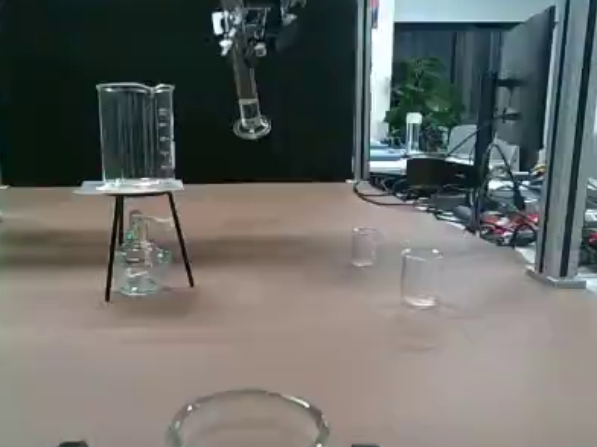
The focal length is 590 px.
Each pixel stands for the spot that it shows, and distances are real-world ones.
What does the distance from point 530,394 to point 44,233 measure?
0.91 meters

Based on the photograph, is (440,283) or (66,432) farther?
(440,283)

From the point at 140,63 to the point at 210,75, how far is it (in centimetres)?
21.4

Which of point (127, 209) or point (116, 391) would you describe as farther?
point (127, 209)

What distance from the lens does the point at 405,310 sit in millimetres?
663

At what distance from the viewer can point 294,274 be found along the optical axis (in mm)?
813

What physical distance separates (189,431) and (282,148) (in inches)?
70.45

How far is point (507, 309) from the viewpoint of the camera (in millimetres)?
669

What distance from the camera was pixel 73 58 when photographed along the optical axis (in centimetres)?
174.8

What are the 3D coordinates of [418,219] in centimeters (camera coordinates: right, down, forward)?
(24.9, -0.7, 126.6)

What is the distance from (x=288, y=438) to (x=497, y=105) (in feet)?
5.71

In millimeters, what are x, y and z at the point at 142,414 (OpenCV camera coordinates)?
(-114, 139, 415)

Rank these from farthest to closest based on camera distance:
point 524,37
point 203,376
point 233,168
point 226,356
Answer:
point 233,168 → point 524,37 → point 226,356 → point 203,376

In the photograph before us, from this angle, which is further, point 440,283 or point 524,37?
point 524,37

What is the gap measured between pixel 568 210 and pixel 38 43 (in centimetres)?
156.2

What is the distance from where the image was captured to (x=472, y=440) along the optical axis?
1.293ft

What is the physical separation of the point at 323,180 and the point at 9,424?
157.9cm

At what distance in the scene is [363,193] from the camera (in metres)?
1.62

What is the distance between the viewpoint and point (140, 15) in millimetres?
1747

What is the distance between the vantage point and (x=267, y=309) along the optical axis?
659 millimetres

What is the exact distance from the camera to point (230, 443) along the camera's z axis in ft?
0.36

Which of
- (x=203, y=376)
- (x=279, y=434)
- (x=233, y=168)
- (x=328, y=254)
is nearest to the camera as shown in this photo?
(x=279, y=434)

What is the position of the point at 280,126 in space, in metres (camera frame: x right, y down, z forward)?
(-0.058, -0.301, 1.865)
